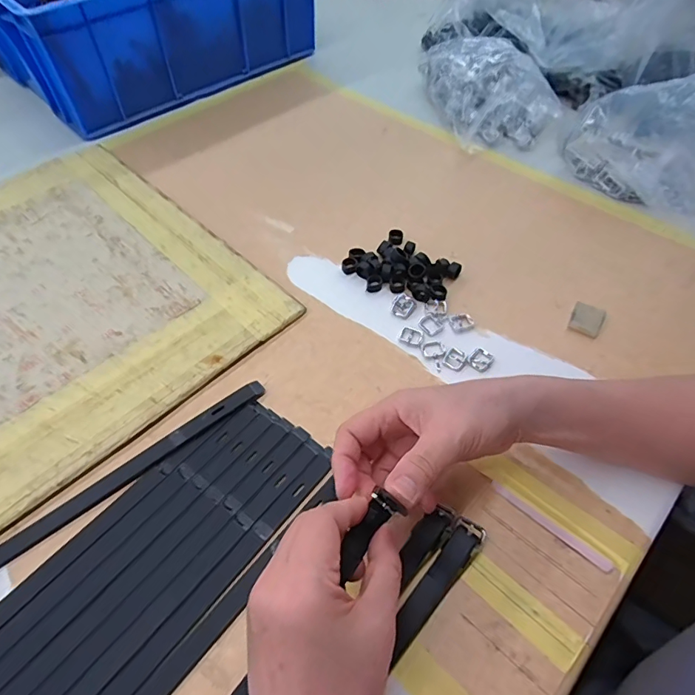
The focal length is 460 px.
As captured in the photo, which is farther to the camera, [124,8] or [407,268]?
[124,8]

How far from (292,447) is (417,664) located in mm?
172

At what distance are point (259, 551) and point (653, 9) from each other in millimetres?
901

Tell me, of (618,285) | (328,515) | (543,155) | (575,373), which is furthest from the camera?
(543,155)

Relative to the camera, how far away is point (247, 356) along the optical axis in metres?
0.43

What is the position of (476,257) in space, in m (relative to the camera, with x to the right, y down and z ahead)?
(0.148, -0.103, 0.523)

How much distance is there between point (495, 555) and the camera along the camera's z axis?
1.064 feet

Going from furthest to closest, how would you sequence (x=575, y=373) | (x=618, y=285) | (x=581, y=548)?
(x=618, y=285) → (x=575, y=373) → (x=581, y=548)

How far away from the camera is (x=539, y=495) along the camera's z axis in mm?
351

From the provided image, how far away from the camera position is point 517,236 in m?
0.53

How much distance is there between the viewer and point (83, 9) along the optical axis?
1.916ft

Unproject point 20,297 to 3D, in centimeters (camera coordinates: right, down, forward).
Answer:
(-34.4, -5.2, 47.8)

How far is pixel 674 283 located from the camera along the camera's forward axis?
49.2cm

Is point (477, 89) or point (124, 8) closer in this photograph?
point (124, 8)

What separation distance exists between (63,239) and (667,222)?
0.72 metres

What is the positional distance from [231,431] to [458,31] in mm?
828

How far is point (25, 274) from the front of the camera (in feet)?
1.64

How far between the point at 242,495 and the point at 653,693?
274 millimetres

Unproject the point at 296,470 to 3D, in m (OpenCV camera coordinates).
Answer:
(-0.040, 0.098, 0.363)

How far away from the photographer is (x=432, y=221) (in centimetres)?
56.0

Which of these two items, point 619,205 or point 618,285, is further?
point 619,205

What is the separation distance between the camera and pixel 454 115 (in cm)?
68.9

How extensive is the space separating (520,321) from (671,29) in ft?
2.14
